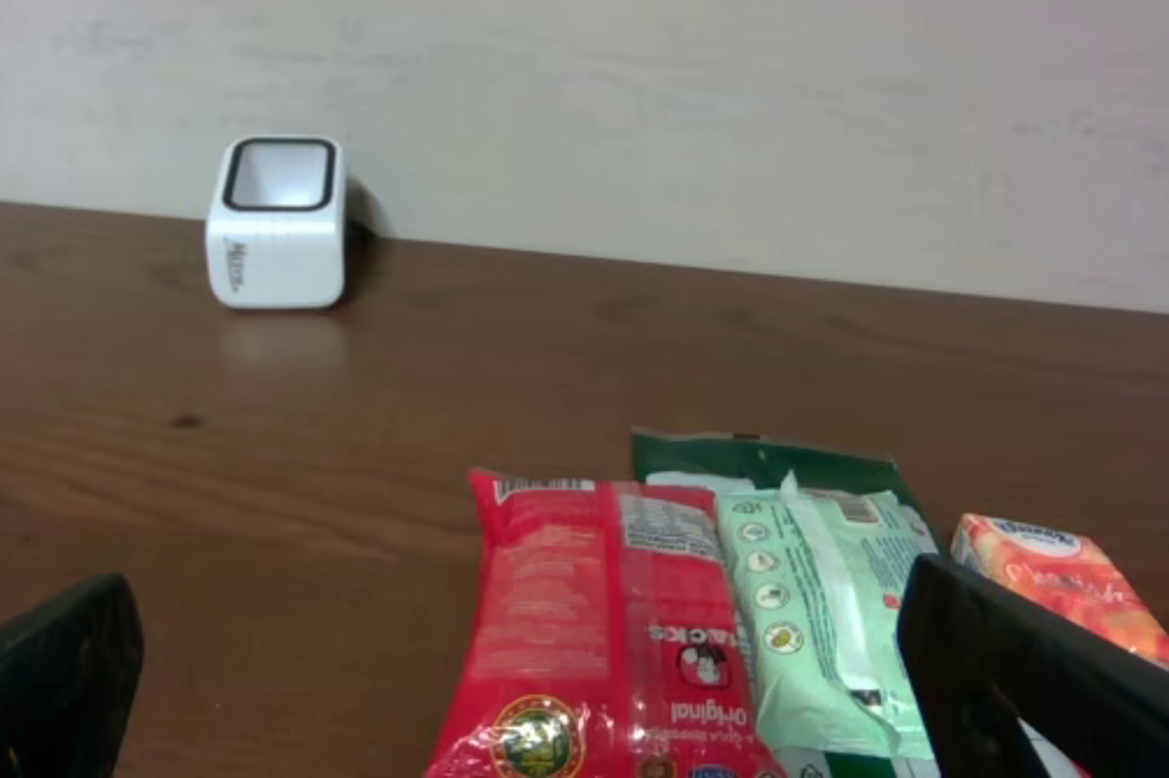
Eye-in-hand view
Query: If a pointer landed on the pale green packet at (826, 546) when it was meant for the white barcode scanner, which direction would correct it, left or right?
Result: Left.
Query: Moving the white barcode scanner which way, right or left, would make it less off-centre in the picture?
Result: Right.
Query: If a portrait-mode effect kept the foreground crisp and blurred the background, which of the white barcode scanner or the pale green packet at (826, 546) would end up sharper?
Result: The pale green packet.
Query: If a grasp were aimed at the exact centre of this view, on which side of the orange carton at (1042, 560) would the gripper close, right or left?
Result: Left.
